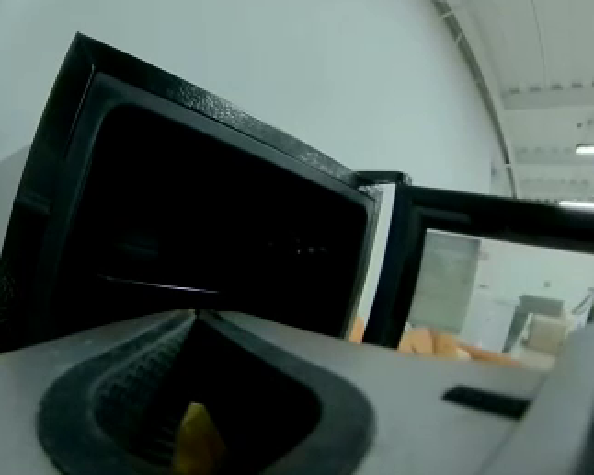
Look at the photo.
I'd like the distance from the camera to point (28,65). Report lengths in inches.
9.8 in.
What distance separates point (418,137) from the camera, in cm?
148.1 cm.
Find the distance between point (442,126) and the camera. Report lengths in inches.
71.4 in.
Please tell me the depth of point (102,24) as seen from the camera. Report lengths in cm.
32.5 cm.
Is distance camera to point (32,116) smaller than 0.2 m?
No.
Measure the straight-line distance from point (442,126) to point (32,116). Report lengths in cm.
215.3 cm.
